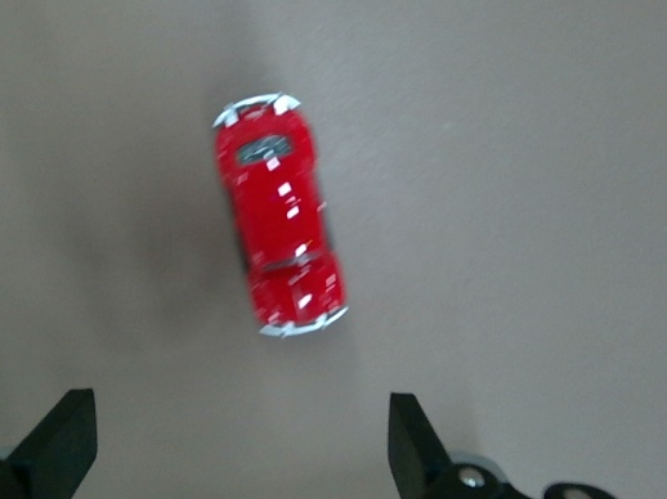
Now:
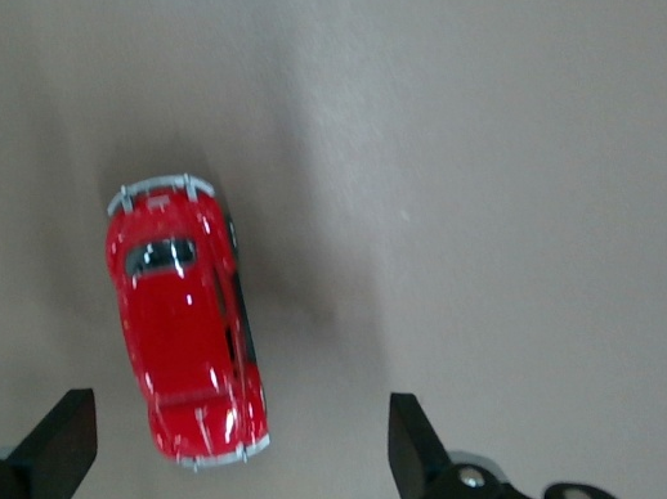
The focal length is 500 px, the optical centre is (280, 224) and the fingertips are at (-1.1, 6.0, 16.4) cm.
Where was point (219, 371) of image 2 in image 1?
[308, 244]
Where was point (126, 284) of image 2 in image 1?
[234, 179]
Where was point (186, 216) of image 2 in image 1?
[281, 124]
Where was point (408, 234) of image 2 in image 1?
[451, 141]
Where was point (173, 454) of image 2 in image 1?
[268, 321]
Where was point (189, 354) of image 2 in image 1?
[285, 230]
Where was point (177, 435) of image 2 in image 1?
[272, 301]
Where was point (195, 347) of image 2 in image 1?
[289, 225]
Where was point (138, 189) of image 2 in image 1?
[241, 105]
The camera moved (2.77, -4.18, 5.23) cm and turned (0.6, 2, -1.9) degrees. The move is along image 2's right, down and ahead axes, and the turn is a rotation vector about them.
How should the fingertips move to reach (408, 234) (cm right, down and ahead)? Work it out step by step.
Same point in image 1: (451, 141)
Lens distortion: small
Corrected for the turn = (451, 141) rotated by (-0.6, -2, 1.9) degrees = (434, 153)
Disparity in y = 153 - 234 = -81 px
Pixels from centre = 153 - 224 = -71 px
Depth = (focal length · move down - pixels from centre · move ahead) / disparity = (500 · (-4.18) - (-71) · 5.23) / (-81) = (-2090 - (-371.33)) / (-81) = -1718.67 / (-81) = 21.2 cm
Right of the camera = (x - centre x) · depth / focal length = (408 - 280) · 21.2 / 500 = 5.4 cm
Down from the camera = (y - centre y) · depth / focal length = (234 - 224) · 21.2 / 500 = 0.4 cm
From the fingertips = (right, down, depth) - fingertips = (5.4, 0.4, 21.2) - (-1.1, 6.0, 16.4) = (6.5, -5.6, 4.8) cm
If I closed now, would that point be between the fingertips? no
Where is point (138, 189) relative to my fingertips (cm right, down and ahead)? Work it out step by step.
Same point in image 1: (241, 105)
Lens distortion: small
Corrected for the turn = (241, 105) rotated by (-0.6, -2, 1.9) degrees = (227, 109)
Disparity in x = 227 - 138 = 89 px
Pixels from centre = 227 - 280 = -53 px
Depth = (focal length · move right - pixels from centre · move ahead) / disparity = (500 · 2.77 - (-53) · 5.23) / 89 = (1385 - (-277.19)) / 89 = 1662.19 / 89 = 18.7 cm
Right of the camera = (x - centre x) · depth / focal length = (138 - 280) · 18.7 / 500 = -5.3 cm
Down from the camera = (y - centre y) · depth / focal length = (189 - 224) · 18.7 / 500 = -1.3 cm
From the fingertips = (right, down, depth) - fingertips = (-5.3, -1.3, 18.7) - (-1.1, 6.0, 16.4) = (-4.2, -7.3, 2.3) cm
If I closed now, would that point be between the fingertips? no
